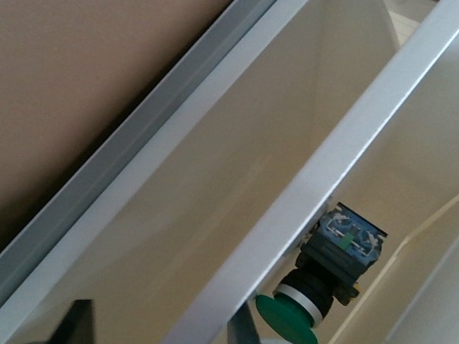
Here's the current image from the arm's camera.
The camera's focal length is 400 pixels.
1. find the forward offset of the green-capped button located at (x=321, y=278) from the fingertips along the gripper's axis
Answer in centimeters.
5.4 centimeters
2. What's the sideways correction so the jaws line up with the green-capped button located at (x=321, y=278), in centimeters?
right: 8.5 centimeters
